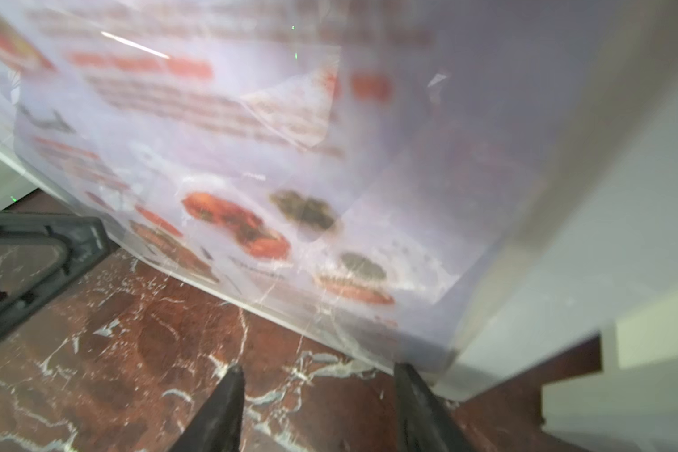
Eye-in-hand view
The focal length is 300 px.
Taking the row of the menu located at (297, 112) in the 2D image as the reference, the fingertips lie below it.
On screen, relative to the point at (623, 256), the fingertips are lower.
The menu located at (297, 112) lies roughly 7.9 cm from the fingertips.
